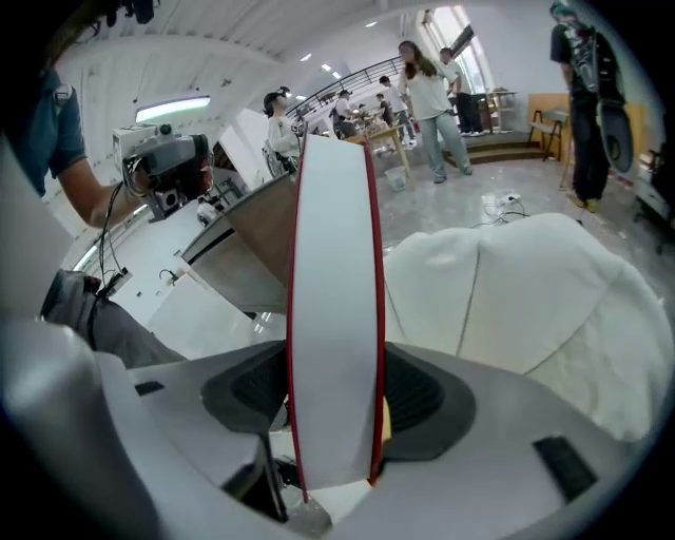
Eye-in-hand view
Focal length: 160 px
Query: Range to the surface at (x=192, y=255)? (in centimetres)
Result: approximately 74.0 centimetres
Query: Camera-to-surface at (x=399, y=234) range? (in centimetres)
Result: approximately 120.1 centimetres
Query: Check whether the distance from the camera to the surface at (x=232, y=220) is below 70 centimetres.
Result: yes
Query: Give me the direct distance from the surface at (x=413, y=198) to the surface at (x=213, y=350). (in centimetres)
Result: approximately 250.0 centimetres
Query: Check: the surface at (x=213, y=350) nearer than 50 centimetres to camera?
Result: no
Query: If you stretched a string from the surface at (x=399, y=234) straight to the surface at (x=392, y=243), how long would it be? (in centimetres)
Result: approximately 11.0 centimetres
